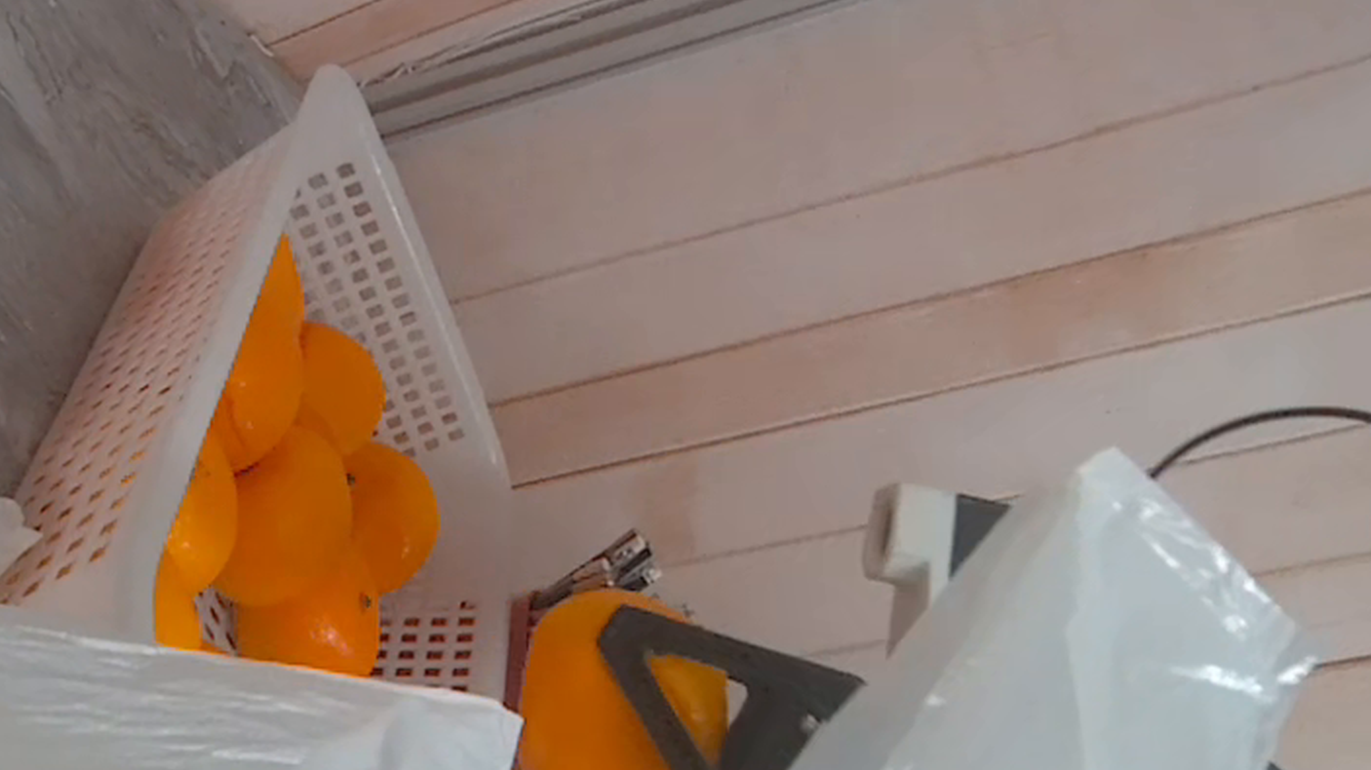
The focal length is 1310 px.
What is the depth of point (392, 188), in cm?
64.3
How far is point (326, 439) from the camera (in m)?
0.587
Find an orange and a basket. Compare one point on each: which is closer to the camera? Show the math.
Orange: pixel (299, 515), depth ~ 55.1 cm
Basket: pixel (90, 581), depth ~ 37.6 cm
Depths: 37.6 < 55.1
Closer: basket
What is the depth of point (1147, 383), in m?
0.757
